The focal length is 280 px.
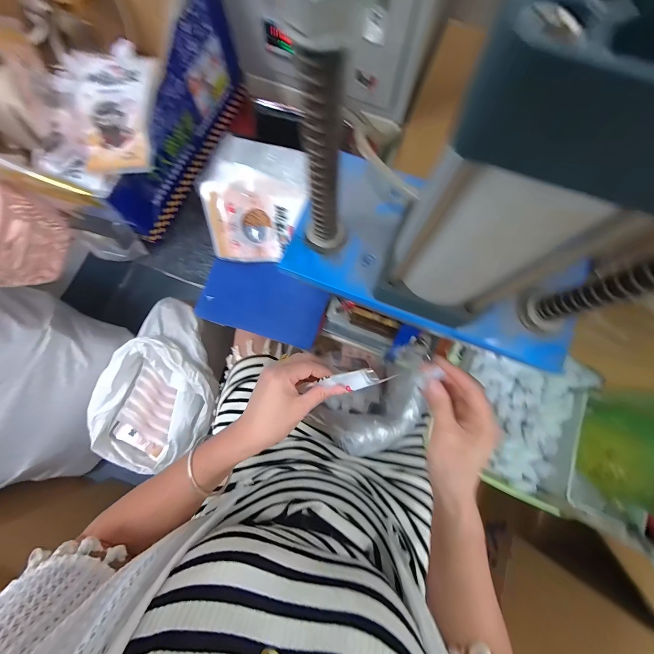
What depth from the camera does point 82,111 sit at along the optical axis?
1.183 feet

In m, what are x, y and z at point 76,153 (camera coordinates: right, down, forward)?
(-0.355, -0.245, 0.395)

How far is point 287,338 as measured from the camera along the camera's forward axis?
0.436 m

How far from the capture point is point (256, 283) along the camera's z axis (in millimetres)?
433

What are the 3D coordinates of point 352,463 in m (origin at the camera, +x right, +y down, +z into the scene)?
(0.046, 0.251, 0.513)

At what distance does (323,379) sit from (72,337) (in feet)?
2.764

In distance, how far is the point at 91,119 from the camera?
35.8 centimetres

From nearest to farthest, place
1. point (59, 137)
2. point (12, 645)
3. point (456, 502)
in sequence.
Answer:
point (12, 645), point (456, 502), point (59, 137)

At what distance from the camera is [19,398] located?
27.88 inches

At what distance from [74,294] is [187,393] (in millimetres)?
684

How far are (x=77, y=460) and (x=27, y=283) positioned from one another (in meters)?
0.771

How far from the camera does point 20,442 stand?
2.434 ft

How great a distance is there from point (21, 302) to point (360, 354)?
0.830 metres

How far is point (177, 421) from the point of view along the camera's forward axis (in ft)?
2.577

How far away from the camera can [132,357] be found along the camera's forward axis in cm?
76.6

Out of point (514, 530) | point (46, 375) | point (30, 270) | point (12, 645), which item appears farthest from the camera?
point (46, 375)

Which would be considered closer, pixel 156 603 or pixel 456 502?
pixel 156 603

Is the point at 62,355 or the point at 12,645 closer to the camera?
the point at 12,645

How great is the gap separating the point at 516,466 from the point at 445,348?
18.4 cm

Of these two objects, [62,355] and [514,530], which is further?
[62,355]

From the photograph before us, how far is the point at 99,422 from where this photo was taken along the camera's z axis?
75.2cm

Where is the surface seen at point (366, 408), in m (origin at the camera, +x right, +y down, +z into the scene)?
(0.092, 0.191, 0.654)
